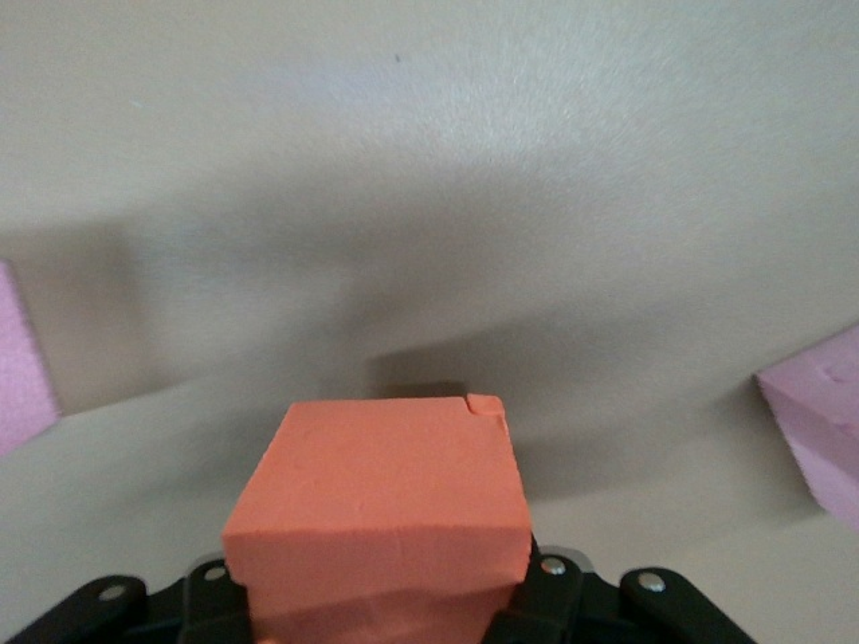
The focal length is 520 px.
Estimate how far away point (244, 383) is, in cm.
18.1
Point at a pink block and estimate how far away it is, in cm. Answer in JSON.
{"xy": [812, 388], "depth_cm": 15.5}
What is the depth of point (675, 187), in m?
0.159
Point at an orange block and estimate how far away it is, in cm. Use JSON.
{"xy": [377, 529], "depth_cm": 10.1}
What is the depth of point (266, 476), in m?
0.118
